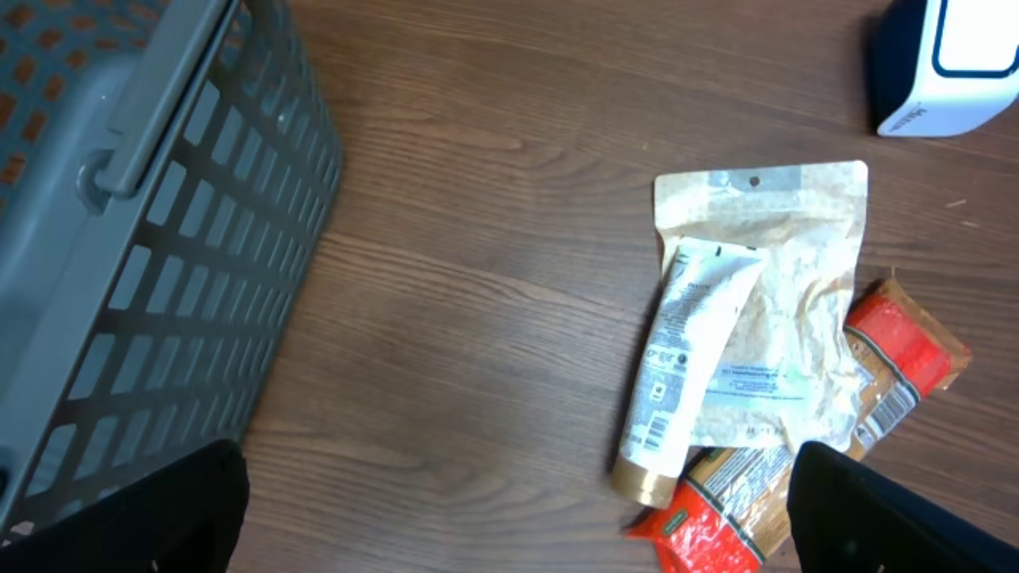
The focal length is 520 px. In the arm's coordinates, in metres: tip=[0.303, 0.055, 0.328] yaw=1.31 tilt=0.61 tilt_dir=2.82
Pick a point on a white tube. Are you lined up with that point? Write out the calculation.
White tube: pixel (717, 268)
Going straight down, the gripper lands at: (491, 392)
Gap right in the image ≈ 0.176 m
Gap up in the image ≈ 0.100 m
Image right, in the arm's axes = (cos(yaw), sin(yaw)) = (cos(1.31), sin(1.31)) = (0.258, 0.966)
Image up, in the arm's axes = (-sin(yaw), cos(yaw)) = (-0.966, 0.258)
Move = gap right × image right + gap up × image up = 0.176 × (0.258, 0.966) + 0.100 × (-0.966, 0.258) = (-0.051, 0.196) m
Goal = tip + move = (0.303, 0.055) + (-0.051, 0.196) = (0.252, 0.251) m
Length of the move = √((-0.051)² + 0.196²) = 0.203 m
Lined up (within 0.02 m)? 0.203 ≥ 0.02, so no
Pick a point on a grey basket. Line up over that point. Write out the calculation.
Grey basket: pixel (171, 140)
Going straight down, the gripper lands at: (491, 392)
Gap right in the image ≈ -0.118 m
Gap up in the image ≈ 0.099 m
Image right, in the arm's axes = (cos(yaw), sin(yaw)) = (cos(1.31), sin(1.31)) = (0.258, 0.966)
Image up, in the arm's axes = (-sin(yaw), cos(yaw)) = (-0.966, 0.258)
Move = gap right × image right + gap up × image up = -0.118 × (0.258, 0.966) + 0.099 × (-0.966, 0.258) = (-0.126, -0.088) m
Goal = tip + move = (0.303, 0.055) + (-0.126, -0.088) = (0.177, -0.033) m
Length of the move = √((-0.126)² + (-0.088)²) = 0.154 m
Already lined up (within 0.02 m)? 0.154 ≥ 0.02, so no
